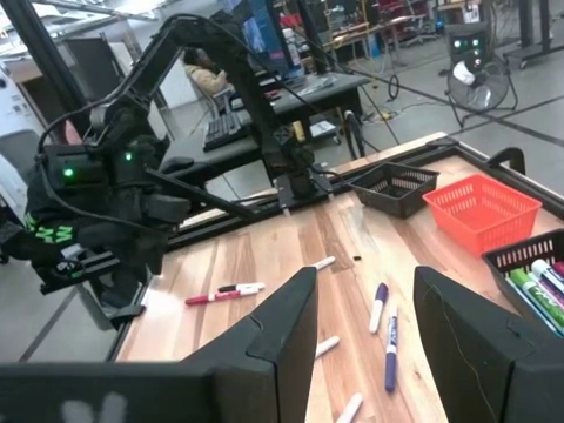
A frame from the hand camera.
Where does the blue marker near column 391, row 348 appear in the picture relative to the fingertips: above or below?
Below
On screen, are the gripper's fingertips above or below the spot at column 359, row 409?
Above
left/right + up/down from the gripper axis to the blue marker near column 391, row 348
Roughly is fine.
6 centimetres to the right / 25 centimetres down
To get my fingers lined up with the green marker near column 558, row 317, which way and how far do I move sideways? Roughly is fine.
23 centimetres to the right
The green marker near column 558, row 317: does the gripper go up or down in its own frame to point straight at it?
Down
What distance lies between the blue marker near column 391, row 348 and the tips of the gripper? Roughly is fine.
Approx. 37 centimetres
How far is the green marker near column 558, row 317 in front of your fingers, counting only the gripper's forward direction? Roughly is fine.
Approx. 24 centimetres
